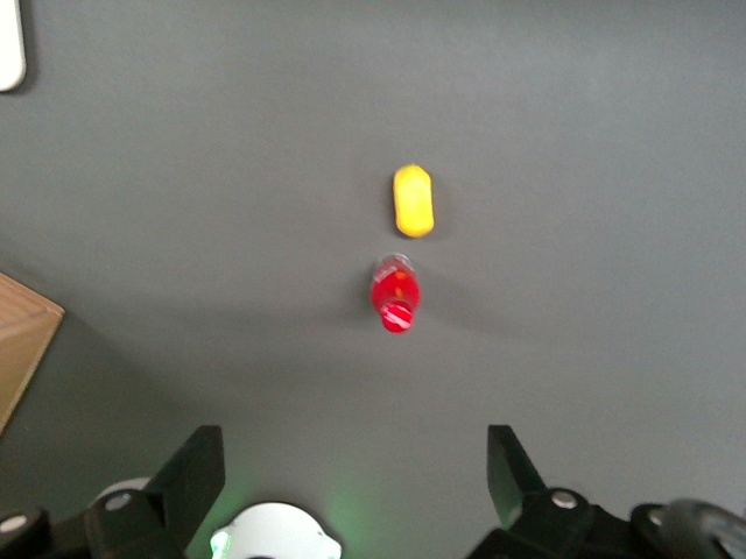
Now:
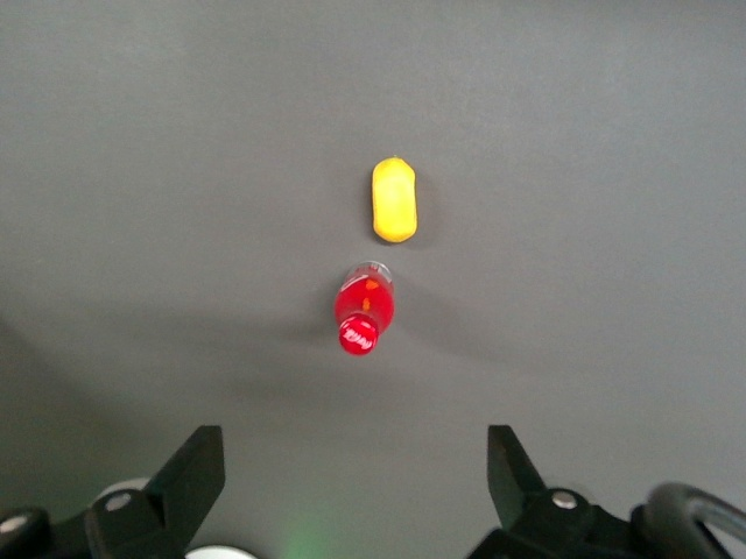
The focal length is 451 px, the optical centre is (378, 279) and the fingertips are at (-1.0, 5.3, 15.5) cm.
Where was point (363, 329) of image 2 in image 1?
[400, 312]
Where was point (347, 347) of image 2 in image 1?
[389, 327]
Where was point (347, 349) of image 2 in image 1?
[389, 329]
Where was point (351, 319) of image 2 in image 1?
[389, 304]
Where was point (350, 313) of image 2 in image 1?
[386, 299]
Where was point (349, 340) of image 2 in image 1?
[390, 321]
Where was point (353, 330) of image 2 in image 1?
[392, 313]
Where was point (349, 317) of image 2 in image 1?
[386, 302]
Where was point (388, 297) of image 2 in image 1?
[414, 284]
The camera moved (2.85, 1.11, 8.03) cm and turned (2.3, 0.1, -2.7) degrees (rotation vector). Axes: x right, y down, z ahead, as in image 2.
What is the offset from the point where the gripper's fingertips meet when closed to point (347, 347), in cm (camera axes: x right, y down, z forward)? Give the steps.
In image 1: (389, 327)
Lens distortion: small
Without the rotation = (389, 327) rotated by (-2.3, -0.1, 2.7) degrees = (386, 346)
Parallax in x = 386 - 347 = 39 px
Pixels from centre = 386 - 378 = 8 px
Depth = (focal length × move right - pixels from centre × move ahead) / parallax = (451 × 2.85 - 8 × 8.03) / 39 = (1285.35 - 64.24) / 39 = 1221.11 / 39 = 31.3 cm
Right of the camera = (x - centre x) × depth / focal length = (347 - 378) × 31.3 / 451 = -2.2 cm
Down from the camera = (y - centre y) × depth / focal length = (347 - 279) × 31.3 / 451 = 4.7 cm
From the fingertips = (right, down, depth) - fingertips = (-2.2, 4.7, 31.3) - (-1.0, 5.3, 15.5) = (-1.2, -0.6, 15.8) cm
Between the fingers? no
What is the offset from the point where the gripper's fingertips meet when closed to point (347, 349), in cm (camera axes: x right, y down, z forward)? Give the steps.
In image 1: (389, 329)
Lens distortion: small
Without the rotation = (389, 329) rotated by (-2.3, -0.1, 2.7) degrees = (385, 348)
Parallax in x = 385 - 347 = 38 px
Pixels from centre = 385 - 378 = 7 px
Depth = (focal length × move right - pixels from centre × move ahead) / parallax = (451 × 2.85 - 7 × 8.03) / 38 = (1285.35 - 56.21) / 38 = 1229.14 / 38 = 32.3 cm
Right of the camera = (x - centre x) × depth / focal length = (347 - 378) × 32.3 / 451 = -2.2 cm
Down from the camera = (y - centre y) × depth / focal length = (349 - 279) × 32.3 / 451 = 5.0 cm
From the fingertips = (right, down, depth) - fingertips = (-2.2, 5.0, 32.3) - (-1.0, 5.3, 15.5) = (-1.2, -0.3, 16.8) cm
Between the fingers? no
